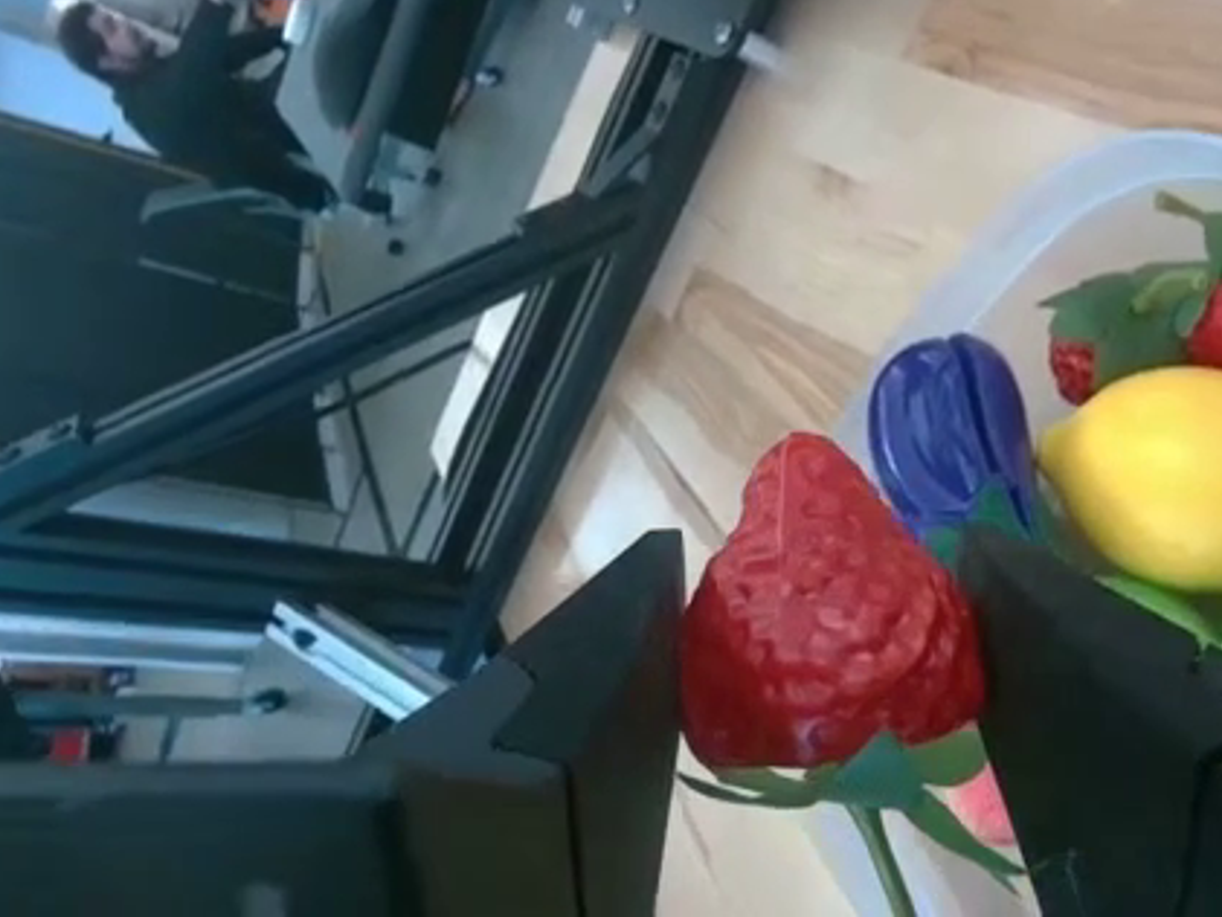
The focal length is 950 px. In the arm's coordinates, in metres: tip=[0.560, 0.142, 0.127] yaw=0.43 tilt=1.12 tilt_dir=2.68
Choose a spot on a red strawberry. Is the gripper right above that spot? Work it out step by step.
Red strawberry: at (828, 645)
Where the gripper would land: (824, 561)
Error right in the picture ~ 0.010 m
Error up in the picture ~ -0.012 m
Picture right, in the arm's axes = (cos(yaw), sin(yaw)) = (cos(0.43), sin(0.43)) = (0.909, 0.417)
Picture up, in the arm's axes = (-sin(yaw), cos(yaw)) = (-0.417, 0.909)
Move = error right * picture right + error up * picture up = 0.010 * (0.909, 0.417) + (-0.012) * (-0.417, 0.909) = (0.014, -0.007) m
Target = tip + move = (0.560, 0.142) + (0.014, -0.007) = (0.574, 0.135) m
Length of the move = sqrt(0.014**2 + (-0.007)**2) = 0.016 m
Lined up (within 0.02 m)? 0.016 < 0.02, so yes
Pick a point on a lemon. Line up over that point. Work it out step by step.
Lemon: at (1188, 462)
Where the gripper would land: (824, 561)
Error right in the picture ~ 0.003 m
Error up in the picture ~ 0.031 m
Picture right, in the arm's axes = (cos(yaw), sin(yaw)) = (cos(0.43), sin(0.43)) = (0.909, 0.417)
Picture up, in the arm's axes = (-sin(yaw), cos(yaw)) = (-0.417, 0.909)
Move = error right * picture right + error up * picture up = 0.003 * (0.909, 0.417) + 0.031 * (-0.417, 0.909) = (-0.010, 0.029) m
Target = tip + move = (0.560, 0.142) + (-0.010, 0.029) = (0.550, 0.171) m
Length of the move = sqrt((-0.010)**2 + 0.029**2) = 0.031 m
Lined up already (within 0.02 m)? 0.031 >= 0.02, so no
